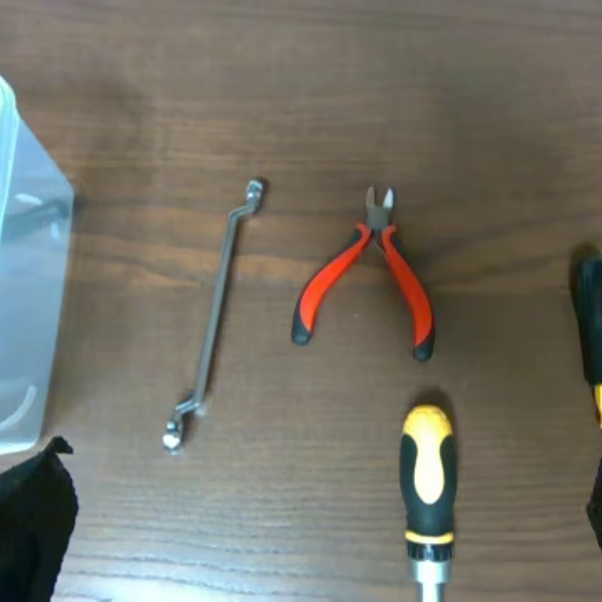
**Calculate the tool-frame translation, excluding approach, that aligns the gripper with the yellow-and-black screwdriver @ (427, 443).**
right by 0.049 m; down by 0.110 m

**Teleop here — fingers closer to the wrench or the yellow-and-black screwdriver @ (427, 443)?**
the yellow-and-black screwdriver

